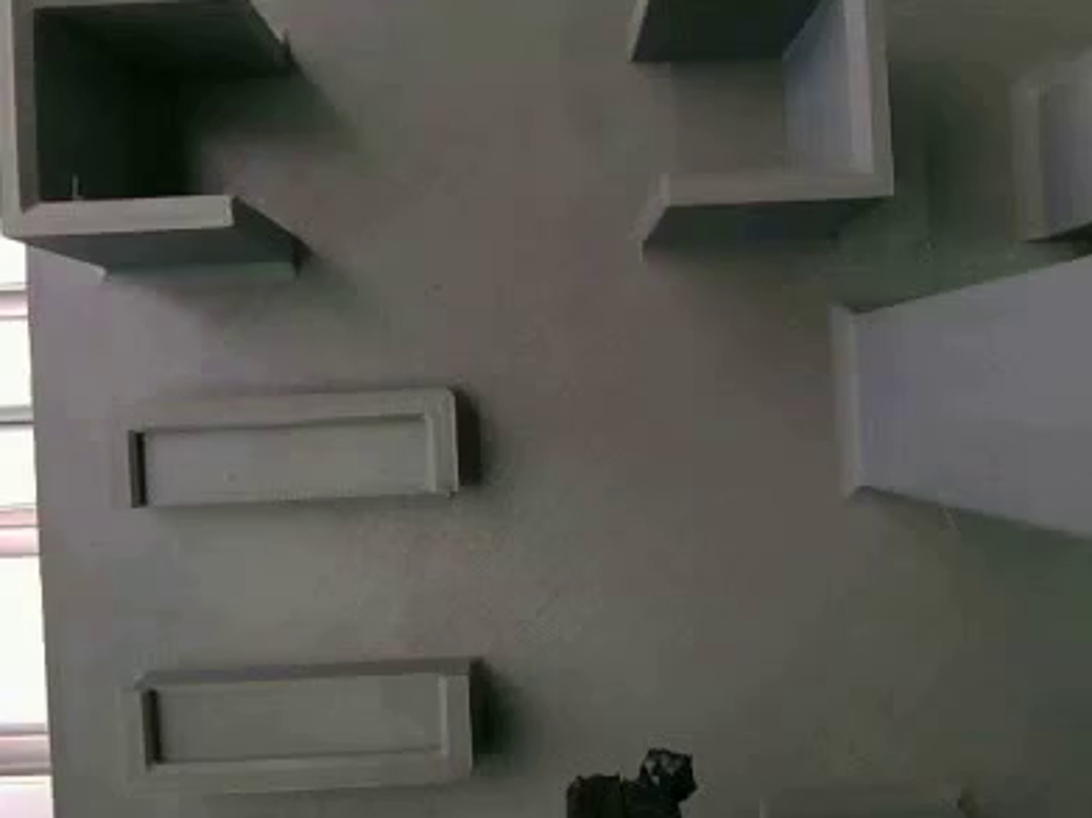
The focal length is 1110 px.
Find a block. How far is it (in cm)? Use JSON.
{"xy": [364, 724], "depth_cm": 18.4}
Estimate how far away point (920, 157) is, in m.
0.196
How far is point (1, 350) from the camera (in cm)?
19.9
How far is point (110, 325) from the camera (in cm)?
19.3
